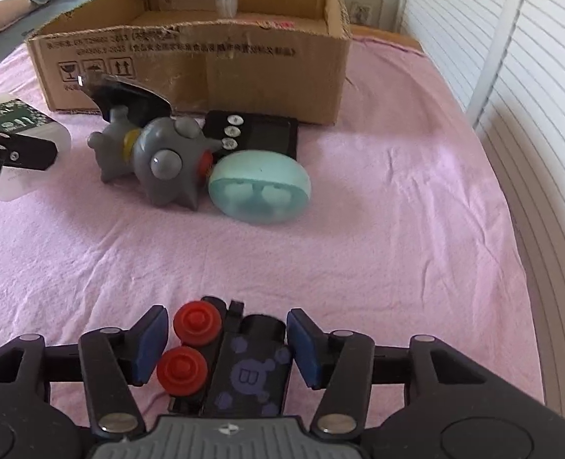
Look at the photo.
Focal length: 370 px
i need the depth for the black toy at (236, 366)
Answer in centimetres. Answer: It's 11.8 centimeters away.
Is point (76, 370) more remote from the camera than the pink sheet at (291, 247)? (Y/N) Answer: N.
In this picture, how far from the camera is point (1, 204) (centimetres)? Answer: That's 20.4 centimeters.
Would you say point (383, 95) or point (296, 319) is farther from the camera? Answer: The more distant is point (383, 95).
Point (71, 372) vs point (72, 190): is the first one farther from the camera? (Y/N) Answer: N.
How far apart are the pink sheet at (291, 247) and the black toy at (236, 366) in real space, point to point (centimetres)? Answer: Best guess: 9.5 centimeters.
